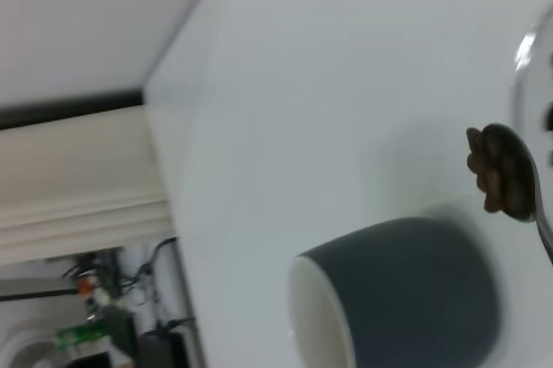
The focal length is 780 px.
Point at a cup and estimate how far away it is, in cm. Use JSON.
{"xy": [395, 308], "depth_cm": 36.3}
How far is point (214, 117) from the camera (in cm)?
72.8
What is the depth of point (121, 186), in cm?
92.5
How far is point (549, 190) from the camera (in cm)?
23.5
